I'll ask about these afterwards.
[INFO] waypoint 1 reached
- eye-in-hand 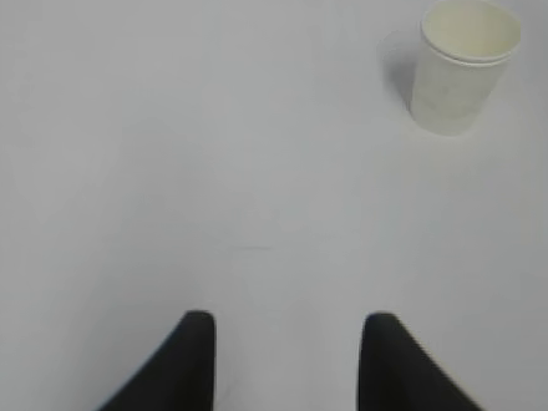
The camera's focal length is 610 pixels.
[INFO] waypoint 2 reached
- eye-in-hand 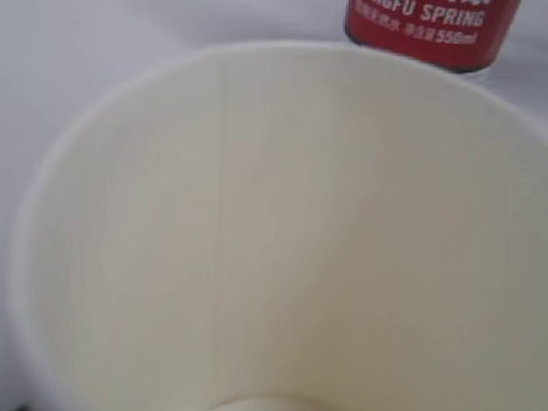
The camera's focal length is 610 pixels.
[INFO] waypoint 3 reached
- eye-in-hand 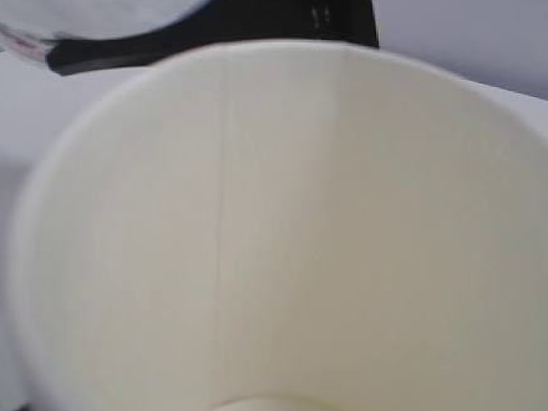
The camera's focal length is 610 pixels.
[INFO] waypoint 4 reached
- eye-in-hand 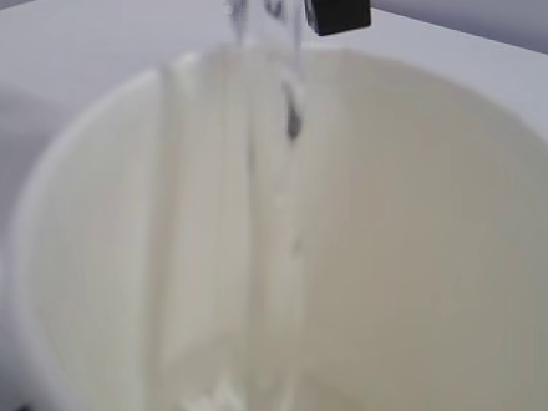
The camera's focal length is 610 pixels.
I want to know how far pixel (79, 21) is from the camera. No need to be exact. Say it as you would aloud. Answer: Forty-six centimetres
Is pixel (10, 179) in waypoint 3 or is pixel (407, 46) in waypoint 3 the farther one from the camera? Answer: Pixel (407, 46) in waypoint 3
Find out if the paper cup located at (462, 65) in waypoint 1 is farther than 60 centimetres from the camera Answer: No
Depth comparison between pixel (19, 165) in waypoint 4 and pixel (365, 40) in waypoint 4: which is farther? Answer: Pixel (365, 40) in waypoint 4
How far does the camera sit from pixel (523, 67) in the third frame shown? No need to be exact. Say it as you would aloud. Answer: Fifty-seven centimetres
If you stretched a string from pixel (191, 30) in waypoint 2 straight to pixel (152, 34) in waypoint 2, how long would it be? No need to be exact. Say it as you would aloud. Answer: Two centimetres
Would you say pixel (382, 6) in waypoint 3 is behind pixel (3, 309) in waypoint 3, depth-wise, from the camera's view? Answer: Yes
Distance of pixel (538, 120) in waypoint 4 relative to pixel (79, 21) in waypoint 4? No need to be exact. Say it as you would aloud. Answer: Thirty-five centimetres
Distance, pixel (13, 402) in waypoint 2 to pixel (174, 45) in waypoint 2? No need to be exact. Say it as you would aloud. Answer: Nineteen centimetres
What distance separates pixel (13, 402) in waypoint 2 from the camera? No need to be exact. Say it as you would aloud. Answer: Fourteen centimetres
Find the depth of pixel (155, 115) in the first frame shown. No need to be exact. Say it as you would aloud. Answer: Forty-nine centimetres
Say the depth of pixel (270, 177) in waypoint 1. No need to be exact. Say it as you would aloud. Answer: Forty-five centimetres
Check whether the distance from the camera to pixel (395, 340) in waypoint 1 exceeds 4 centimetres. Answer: Yes
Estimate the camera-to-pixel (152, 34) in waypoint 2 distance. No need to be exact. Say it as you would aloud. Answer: Thirty centimetres
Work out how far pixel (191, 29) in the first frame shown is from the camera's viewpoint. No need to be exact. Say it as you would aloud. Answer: Fifty-six centimetres
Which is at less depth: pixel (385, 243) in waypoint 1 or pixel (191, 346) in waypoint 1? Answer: Pixel (191, 346) in waypoint 1
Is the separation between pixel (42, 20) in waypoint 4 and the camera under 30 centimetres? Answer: No
